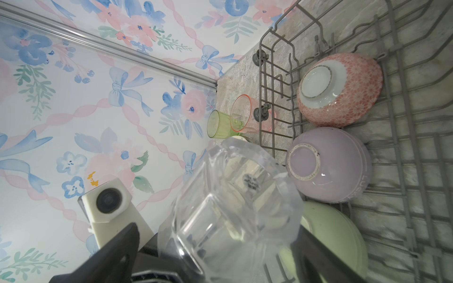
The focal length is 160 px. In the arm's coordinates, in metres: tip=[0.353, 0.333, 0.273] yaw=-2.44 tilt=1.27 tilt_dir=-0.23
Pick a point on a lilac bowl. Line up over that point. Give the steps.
Lilac bowl: pixel (338, 166)
Where the gripper would land: (388, 221)
Error right in the image ~ -0.009 m
Error up in the image ~ 0.061 m
Image right, in the arm's axes = (cos(yaw), sin(yaw)) = (cos(-2.44), sin(-2.44)) = (-0.764, -0.645)
Image up, in the arm's axes = (-sin(yaw), cos(yaw)) = (0.645, -0.764)
Move = error right * image right + error up * image up = -0.009 * (-0.764, -0.645) + 0.061 * (0.645, -0.764) = (0.046, -0.041) m
Target = tip + move = (0.353, 0.333) + (0.046, -0.041) = (0.399, 0.292) m
Distance to move = sqrt(0.046**2 + (-0.041)**2) = 0.062 m
Lined up before the move (within 0.02 m)? 0.062 >= 0.02, so no
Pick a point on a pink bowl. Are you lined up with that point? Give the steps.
Pink bowl: pixel (343, 93)
Where the gripper would land: (388, 221)
Error right in the image ~ 0.021 m, after correcting for the viewing angle (in raw pixels, the point is left of the landing spot)
Error up in the image ~ 0.152 m
Image right, in the arm's axes = (cos(yaw), sin(yaw)) = (cos(-2.44), sin(-2.44)) = (-0.764, -0.645)
Image up, in the arm's axes = (-sin(yaw), cos(yaw)) = (0.645, -0.764)
Move = error right * image right + error up * image up = 0.021 * (-0.764, -0.645) + 0.152 * (0.645, -0.764) = (0.082, -0.130) m
Target = tip + move = (0.353, 0.333) + (0.082, -0.130) = (0.435, 0.203) m
Distance to move = sqrt(0.082**2 + (-0.130)**2) = 0.154 m
Lined up (within 0.02 m)? 0.154 >= 0.02, so no
